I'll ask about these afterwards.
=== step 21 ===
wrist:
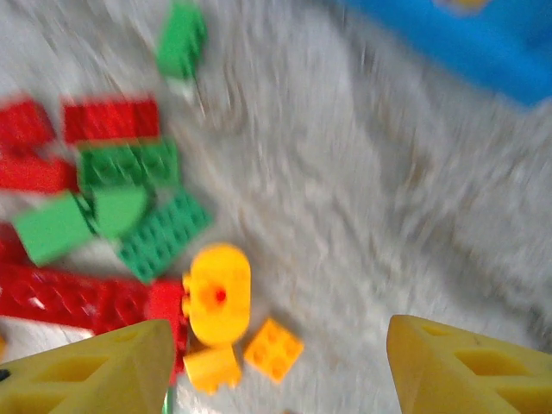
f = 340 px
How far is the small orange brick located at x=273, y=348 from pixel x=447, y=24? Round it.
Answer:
about 0.25 m
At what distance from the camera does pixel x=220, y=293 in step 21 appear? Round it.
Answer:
about 0.22 m
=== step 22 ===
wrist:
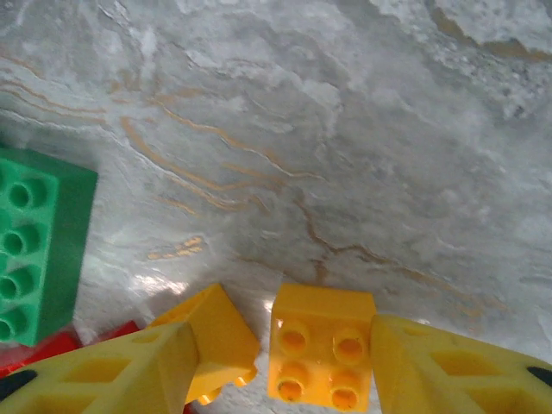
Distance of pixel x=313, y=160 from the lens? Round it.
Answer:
about 0.11 m
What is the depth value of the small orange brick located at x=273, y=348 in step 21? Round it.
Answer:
about 0.23 m
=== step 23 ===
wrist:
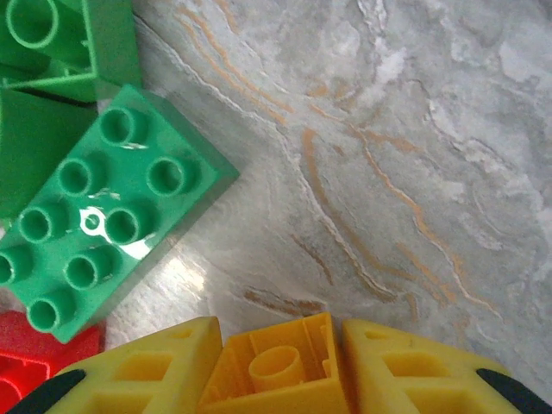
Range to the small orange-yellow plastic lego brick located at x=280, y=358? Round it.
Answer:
about 0.08 m
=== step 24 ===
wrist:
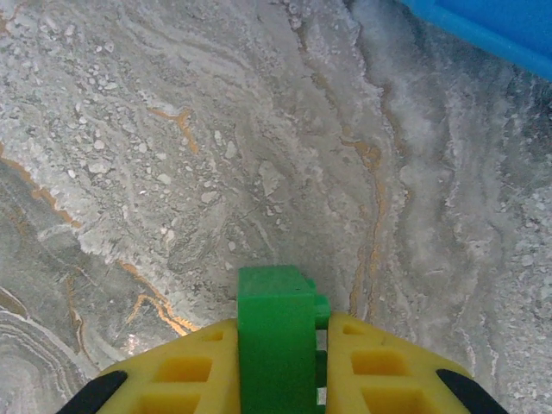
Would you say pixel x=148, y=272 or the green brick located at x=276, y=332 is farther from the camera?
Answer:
pixel x=148, y=272
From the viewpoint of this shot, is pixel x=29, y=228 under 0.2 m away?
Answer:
yes
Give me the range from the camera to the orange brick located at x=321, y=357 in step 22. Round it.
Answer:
about 0.10 m
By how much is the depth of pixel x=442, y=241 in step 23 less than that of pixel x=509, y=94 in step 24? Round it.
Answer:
0.02 m
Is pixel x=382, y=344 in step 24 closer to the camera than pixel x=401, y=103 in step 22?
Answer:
yes
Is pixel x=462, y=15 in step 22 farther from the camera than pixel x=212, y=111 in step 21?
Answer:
no
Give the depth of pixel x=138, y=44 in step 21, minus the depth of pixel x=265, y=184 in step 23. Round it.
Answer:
0.16 m
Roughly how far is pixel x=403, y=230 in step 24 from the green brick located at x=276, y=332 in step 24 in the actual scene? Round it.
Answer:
about 0.06 m
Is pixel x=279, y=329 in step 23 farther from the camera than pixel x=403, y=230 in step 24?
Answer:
no
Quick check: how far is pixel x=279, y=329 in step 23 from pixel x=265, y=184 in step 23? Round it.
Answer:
about 0.04 m
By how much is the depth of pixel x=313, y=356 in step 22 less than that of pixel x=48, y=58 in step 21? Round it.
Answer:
0.15 m
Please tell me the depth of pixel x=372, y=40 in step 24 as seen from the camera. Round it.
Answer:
about 0.11 m
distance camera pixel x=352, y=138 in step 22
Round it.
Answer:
about 0.11 m
